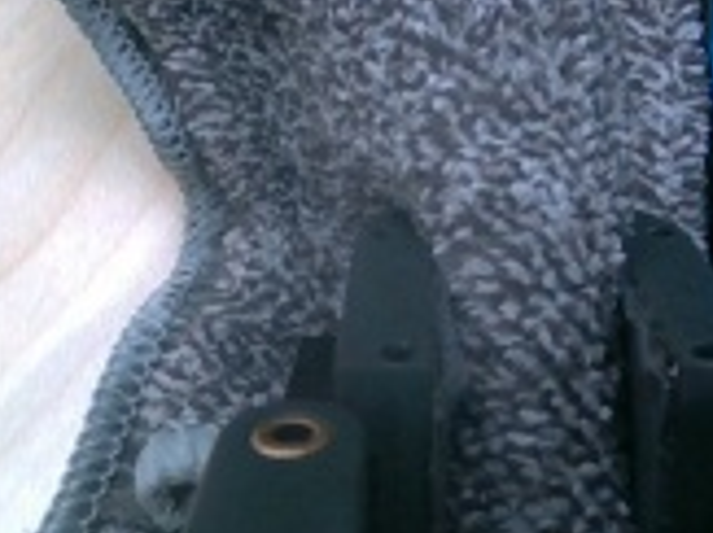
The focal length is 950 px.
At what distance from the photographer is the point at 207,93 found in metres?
0.096

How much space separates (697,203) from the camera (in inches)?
4.13

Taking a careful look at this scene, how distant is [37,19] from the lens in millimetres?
141

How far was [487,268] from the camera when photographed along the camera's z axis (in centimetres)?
8.2

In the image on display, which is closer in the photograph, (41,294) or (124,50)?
(124,50)

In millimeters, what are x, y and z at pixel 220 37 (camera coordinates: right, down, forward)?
(-13, -23, 93)

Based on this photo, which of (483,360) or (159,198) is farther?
(159,198)

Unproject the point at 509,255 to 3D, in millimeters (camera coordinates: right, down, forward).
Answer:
(13, -1, 82)

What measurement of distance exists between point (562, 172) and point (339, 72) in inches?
0.90

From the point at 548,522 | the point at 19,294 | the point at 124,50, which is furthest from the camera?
the point at 19,294

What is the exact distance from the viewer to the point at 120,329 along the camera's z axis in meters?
0.128

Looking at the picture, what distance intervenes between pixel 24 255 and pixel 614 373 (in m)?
0.084

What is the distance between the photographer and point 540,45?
8.6cm

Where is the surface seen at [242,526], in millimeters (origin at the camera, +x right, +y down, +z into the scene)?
(-7, 16, 60)

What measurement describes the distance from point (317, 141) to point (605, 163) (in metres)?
0.028

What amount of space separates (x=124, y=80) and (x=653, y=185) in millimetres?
56

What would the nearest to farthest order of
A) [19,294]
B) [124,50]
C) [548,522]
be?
[548,522] → [124,50] → [19,294]

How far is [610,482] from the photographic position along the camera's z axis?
0.078 meters

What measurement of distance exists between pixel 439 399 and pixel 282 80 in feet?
0.122

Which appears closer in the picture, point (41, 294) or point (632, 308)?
point (632, 308)

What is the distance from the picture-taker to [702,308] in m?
0.076

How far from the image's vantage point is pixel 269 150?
9.8cm
